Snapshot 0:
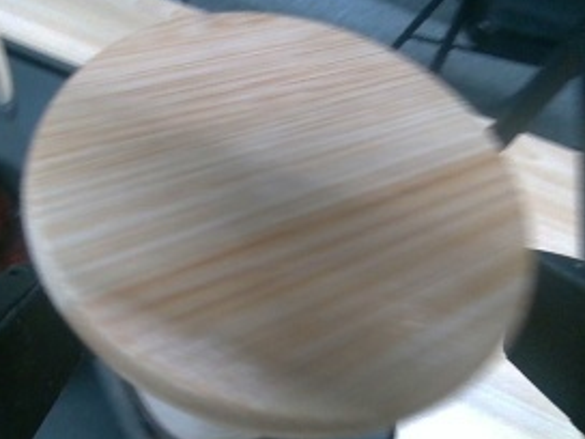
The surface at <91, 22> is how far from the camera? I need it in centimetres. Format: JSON {"answer_cm": 39.0}
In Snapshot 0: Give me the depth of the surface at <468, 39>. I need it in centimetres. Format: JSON {"answer_cm": 110.3}
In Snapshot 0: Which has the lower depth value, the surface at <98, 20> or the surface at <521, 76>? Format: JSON {"answer": "surface at <98, 20>"}
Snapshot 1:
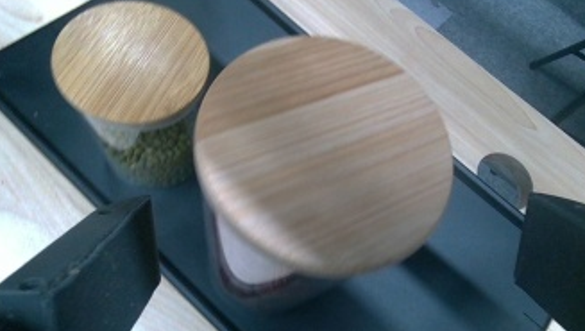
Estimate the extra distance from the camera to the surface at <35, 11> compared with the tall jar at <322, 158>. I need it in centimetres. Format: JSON {"answer_cm": 22.0}
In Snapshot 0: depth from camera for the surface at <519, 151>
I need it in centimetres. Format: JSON {"answer_cm": 39.4}
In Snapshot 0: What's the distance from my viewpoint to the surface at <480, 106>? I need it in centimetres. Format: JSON {"answer_cm": 172.5}
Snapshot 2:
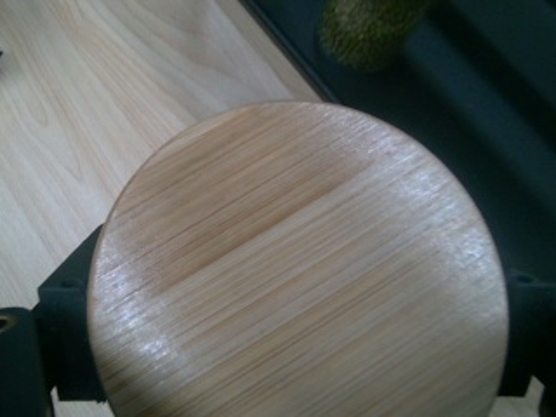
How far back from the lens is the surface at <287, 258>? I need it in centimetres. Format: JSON {"answer_cm": 6.9}
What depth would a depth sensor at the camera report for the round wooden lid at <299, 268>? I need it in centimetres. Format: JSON {"answer_cm": 6.9}
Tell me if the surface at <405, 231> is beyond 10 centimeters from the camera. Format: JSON {"answer": false}
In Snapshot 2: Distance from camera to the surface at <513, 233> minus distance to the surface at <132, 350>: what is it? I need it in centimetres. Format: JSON {"answer_cm": 19.7}
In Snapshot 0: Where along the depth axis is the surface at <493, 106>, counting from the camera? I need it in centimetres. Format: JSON {"answer_cm": 173.9}
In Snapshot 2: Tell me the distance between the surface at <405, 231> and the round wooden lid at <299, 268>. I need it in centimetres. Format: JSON {"answer_cm": 2.1}
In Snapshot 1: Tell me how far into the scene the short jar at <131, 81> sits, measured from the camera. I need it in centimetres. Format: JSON {"answer_cm": 23.1}
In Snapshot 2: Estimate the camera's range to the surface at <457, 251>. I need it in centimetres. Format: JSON {"answer_cm": 7.3}
